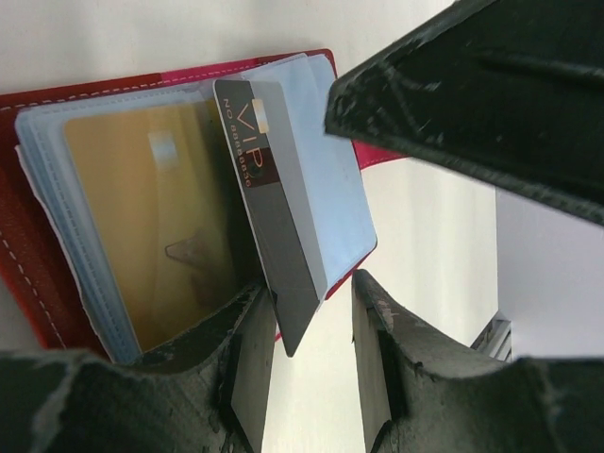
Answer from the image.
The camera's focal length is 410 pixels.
Input: Figure out the depth difference between the surface at [229, 206] and the closer surface at [378, 339]
Round it.
Output: 5 cm
Input: Estimate the distance from the camera to the yellow-orange card at [147, 217]. Round it.
Output: 11 cm
Input: In this picture, how far from the camera is the surface at [42, 107]? Round it.
Output: 9 cm
